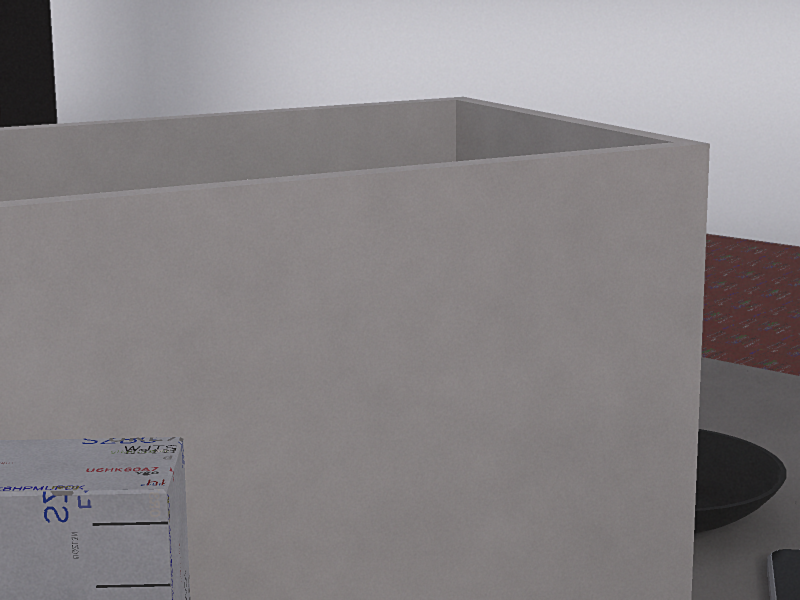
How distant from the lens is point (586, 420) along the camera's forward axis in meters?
0.62

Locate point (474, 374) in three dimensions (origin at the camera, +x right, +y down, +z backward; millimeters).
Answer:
(29, 29, -595)

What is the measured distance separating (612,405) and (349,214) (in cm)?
14.8

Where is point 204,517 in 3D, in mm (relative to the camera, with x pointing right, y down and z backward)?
(-70, 78, -554)

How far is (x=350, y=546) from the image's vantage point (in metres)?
0.58

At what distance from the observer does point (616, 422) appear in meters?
0.63

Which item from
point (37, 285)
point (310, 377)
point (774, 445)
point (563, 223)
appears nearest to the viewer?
point (37, 285)

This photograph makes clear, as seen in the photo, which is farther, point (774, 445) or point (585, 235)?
point (774, 445)

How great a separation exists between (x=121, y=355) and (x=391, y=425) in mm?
111

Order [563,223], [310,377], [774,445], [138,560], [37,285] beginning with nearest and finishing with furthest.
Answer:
[138,560], [37,285], [310,377], [563,223], [774,445]

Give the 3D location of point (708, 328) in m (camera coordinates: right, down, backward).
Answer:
(0.877, 0.081, -4.389)

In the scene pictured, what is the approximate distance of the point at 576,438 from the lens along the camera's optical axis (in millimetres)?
624

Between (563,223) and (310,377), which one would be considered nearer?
(310,377)

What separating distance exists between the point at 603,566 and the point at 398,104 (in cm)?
25.7

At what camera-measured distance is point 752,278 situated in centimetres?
499.4

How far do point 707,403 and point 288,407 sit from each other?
512 millimetres

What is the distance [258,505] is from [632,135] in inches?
8.93

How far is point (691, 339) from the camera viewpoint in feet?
2.10

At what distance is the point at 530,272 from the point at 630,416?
8.3 cm

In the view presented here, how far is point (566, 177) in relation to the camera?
59.6cm

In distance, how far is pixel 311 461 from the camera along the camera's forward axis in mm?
569

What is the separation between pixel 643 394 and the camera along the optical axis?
636mm
